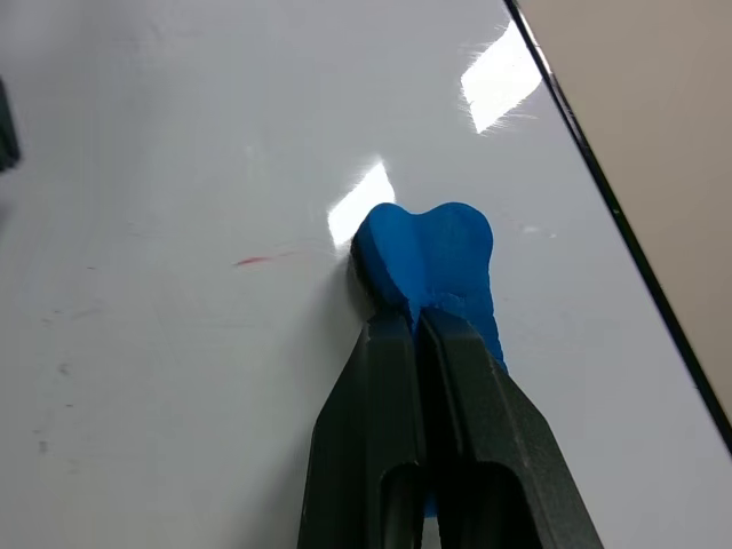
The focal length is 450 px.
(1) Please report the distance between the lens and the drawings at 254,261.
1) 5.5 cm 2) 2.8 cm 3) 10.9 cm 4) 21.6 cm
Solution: 3
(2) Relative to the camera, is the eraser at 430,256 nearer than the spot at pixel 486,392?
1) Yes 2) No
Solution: 2
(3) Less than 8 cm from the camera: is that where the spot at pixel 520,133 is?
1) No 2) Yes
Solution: 1
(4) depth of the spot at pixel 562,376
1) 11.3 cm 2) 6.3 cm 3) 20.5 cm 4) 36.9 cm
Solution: 1
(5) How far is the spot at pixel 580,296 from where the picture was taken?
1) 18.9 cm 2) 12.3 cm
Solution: 2
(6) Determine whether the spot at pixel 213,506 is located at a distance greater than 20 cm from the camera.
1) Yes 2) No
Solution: 2
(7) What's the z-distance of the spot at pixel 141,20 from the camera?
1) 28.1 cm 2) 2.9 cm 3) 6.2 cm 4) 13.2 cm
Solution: 4
